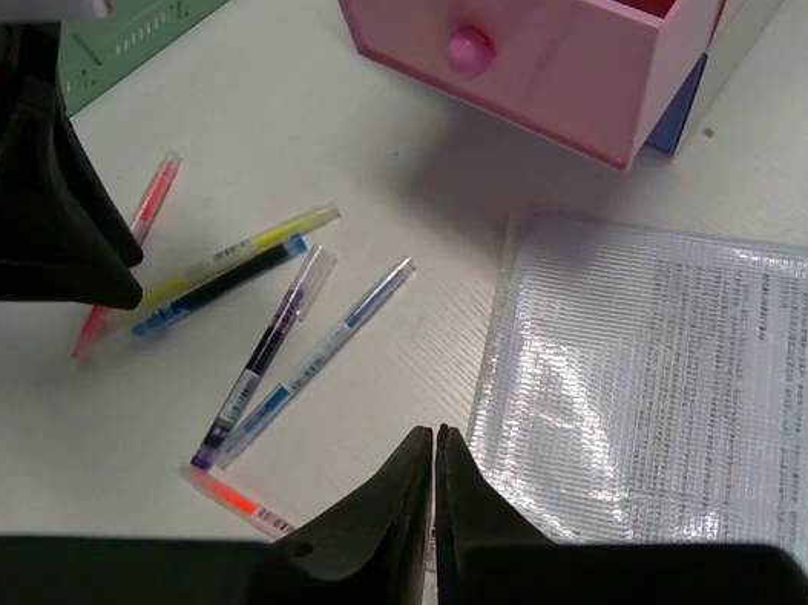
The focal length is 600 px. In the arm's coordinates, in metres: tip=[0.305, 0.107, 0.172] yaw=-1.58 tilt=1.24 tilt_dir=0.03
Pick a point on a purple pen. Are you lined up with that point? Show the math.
Purple pen: pixel (308, 282)
Going straight down, the gripper lands at: (479, 517)
Gap right in the image ≈ -0.099 m
Gap up in the image ≈ 0.134 m
Image right, in the arm's axes = (cos(yaw), sin(yaw)) = (cos(-1.58), sin(-1.58)) = (-0.009, -1.000)
Image up, in the arm's axes = (-sin(yaw), cos(yaw)) = (1.000, -0.009)
Move = gap right × image right + gap up × image up = -0.099 × (-0.009, -1.000) + 0.134 × (1.000, -0.009) = (0.135, 0.098) m
Target = tip + move = (0.305, 0.107) + (0.135, 0.098) = (0.440, 0.205) m
Length of the move = √(0.135² + 0.098²) = 0.167 m
Lined up (within 0.02 m)? 0.167 ≥ 0.02, so no
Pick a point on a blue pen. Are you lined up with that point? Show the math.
Blue pen: pixel (393, 281)
Going straight down, the gripper lands at: (479, 517)
Gap right in the image ≈ -0.048 m
Gap up in the image ≈ 0.131 m
Image right, in the arm's axes = (cos(yaw), sin(yaw)) = (cos(-1.58), sin(-1.58)) = (-0.009, -1.000)
Image up, in the arm's axes = (-sin(yaw), cos(yaw)) = (1.000, -0.009)
Move = gap right × image right + gap up × image up = -0.048 × (-0.009, -1.000) + 0.131 × (1.000, -0.009) = (0.131, 0.047) m
Target = tip + move = (0.305, 0.107) + (0.131, 0.047) = (0.436, 0.154) m
Length of the move = √(0.131² + 0.047²) = 0.139 m
Lined up (within 0.02 m)? 0.139 ≥ 0.02, so no
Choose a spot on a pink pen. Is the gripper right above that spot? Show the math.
Pink pen: pixel (158, 189)
Going straight down, the gripper lands at: (479, 517)
Gap right in the image ≈ -0.204 m
Gap up in the image ≈ 0.205 m
Image right, in the arm's axes = (cos(yaw), sin(yaw)) = (cos(-1.58), sin(-1.58)) = (-0.009, -1.000)
Image up, in the arm's axes = (-sin(yaw), cos(yaw)) = (1.000, -0.009)
Move = gap right × image right + gap up × image up = -0.204 × (-0.009, -1.000) + 0.205 × (1.000, -0.009) = (0.207, 0.202) m
Target = tip + move = (0.305, 0.107) + (0.207, 0.202) = (0.512, 0.309) m
Length of the move = √(0.207² + 0.202²) = 0.289 m
Lined up (within 0.02 m)? 0.289 ≥ 0.02, so no
